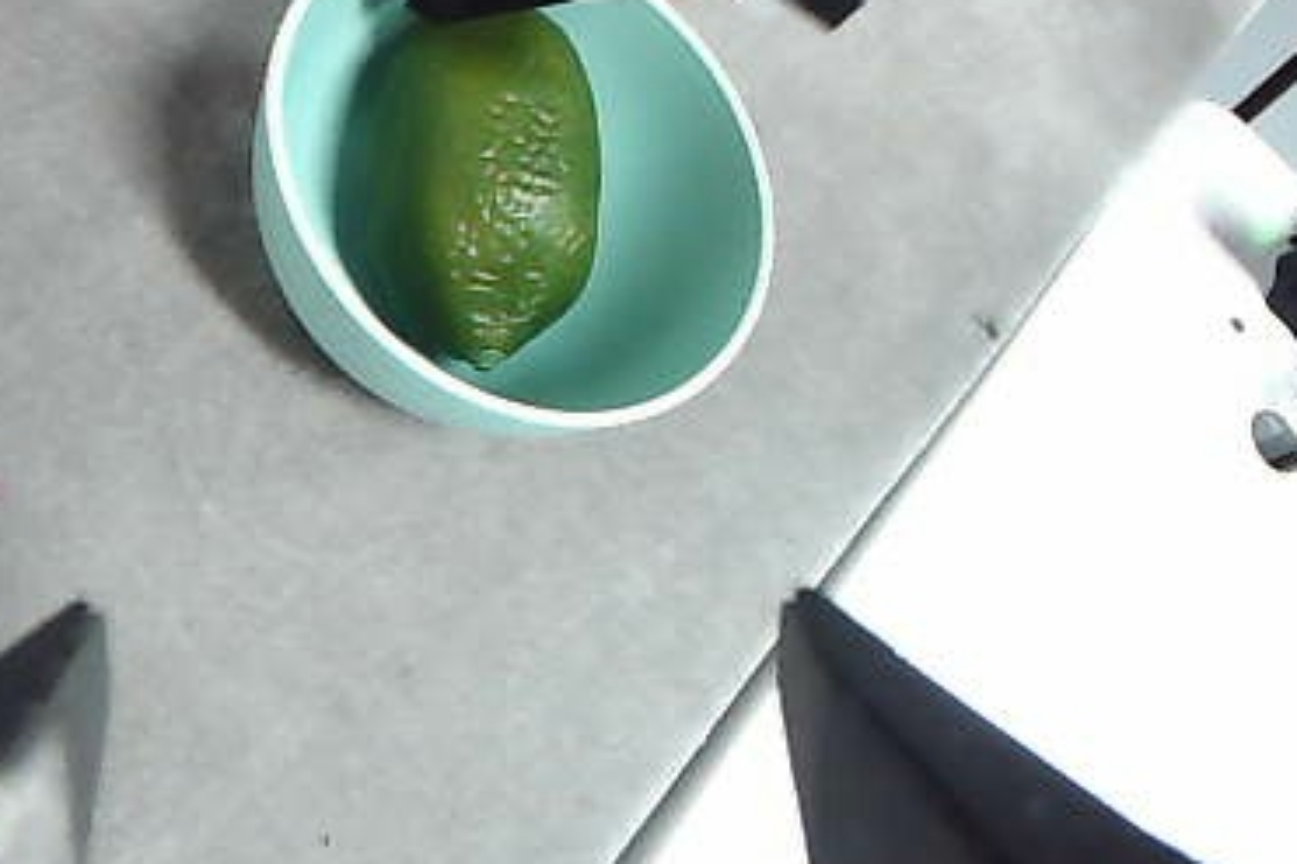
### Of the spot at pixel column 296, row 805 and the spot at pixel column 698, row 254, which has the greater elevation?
the spot at pixel column 698, row 254

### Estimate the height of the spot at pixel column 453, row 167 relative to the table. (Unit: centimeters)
4.2 cm

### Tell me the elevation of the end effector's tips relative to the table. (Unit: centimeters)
20.6 cm

